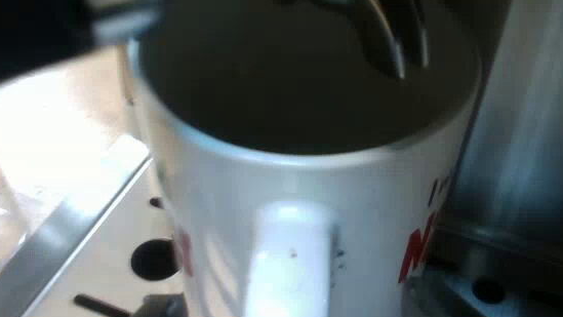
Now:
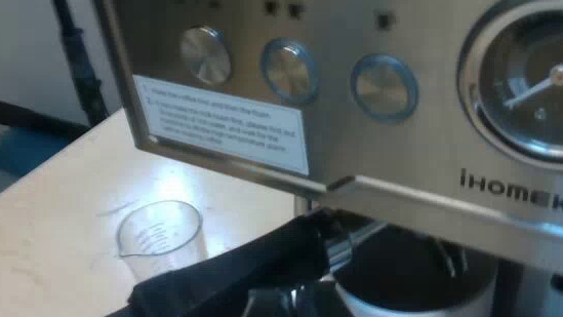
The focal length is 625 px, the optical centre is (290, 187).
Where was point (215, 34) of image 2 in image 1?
out of view
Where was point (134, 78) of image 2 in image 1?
out of view
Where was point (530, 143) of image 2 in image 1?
out of view
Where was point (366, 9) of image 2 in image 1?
out of view
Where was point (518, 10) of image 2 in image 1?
out of view
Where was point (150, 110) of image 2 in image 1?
out of view
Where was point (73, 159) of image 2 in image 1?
out of view
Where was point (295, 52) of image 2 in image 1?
out of view
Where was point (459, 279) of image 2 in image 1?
[414, 88]
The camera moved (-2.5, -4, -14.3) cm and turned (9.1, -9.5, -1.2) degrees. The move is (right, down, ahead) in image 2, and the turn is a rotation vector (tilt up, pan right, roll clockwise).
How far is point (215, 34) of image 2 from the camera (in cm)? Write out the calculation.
Match in image 1: out of view, so can't triangulate
Depth by eye ≈ 19.2 cm
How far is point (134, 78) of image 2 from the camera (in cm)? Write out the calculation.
Match in image 1: out of view, so can't triangulate
Depth by eye ≈ 22.4 cm
